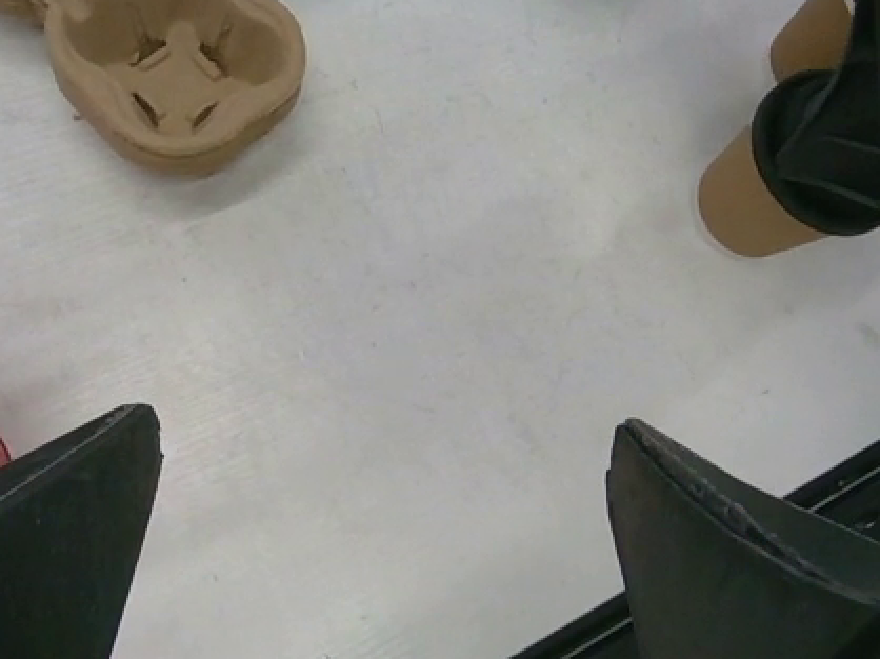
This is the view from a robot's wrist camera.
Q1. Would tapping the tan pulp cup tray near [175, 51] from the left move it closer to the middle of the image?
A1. Yes.

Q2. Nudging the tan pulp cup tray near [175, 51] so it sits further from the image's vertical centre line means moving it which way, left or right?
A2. Left.

